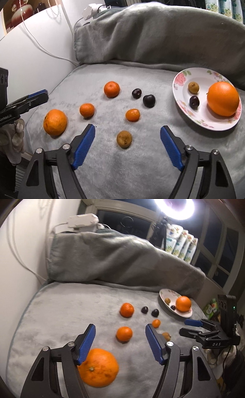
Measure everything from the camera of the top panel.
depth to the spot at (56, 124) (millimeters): 200
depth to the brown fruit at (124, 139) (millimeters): 157
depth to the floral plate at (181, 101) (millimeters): 169
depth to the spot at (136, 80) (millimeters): 283
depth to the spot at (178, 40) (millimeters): 202
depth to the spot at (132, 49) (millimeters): 314
